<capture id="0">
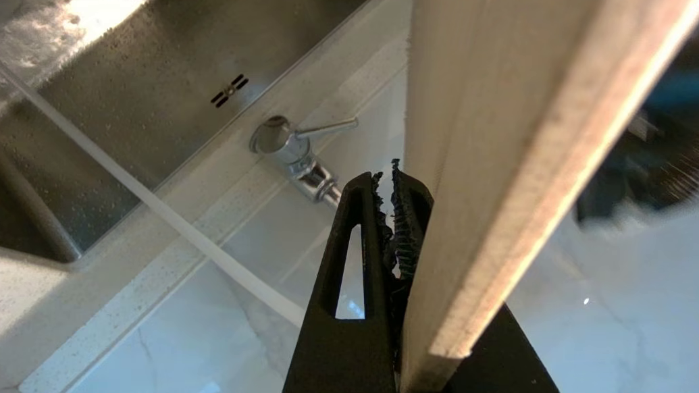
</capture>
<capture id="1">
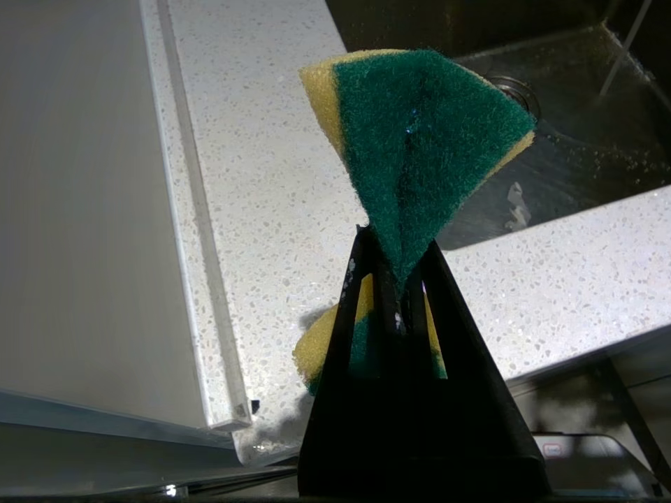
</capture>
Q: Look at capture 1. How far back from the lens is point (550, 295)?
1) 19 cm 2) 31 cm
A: 2
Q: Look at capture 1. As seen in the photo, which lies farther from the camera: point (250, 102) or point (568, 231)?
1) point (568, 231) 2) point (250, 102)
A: 2
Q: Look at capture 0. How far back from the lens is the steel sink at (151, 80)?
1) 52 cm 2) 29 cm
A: 1
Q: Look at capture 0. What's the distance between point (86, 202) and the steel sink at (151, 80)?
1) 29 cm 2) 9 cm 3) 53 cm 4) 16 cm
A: 4
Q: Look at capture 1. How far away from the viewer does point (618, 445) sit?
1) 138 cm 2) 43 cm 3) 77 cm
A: 3
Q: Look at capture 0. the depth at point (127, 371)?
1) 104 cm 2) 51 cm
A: 2
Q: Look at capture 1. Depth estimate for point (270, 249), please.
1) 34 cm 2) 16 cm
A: 1
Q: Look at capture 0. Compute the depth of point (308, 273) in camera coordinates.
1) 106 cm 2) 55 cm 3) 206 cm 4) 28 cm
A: 2
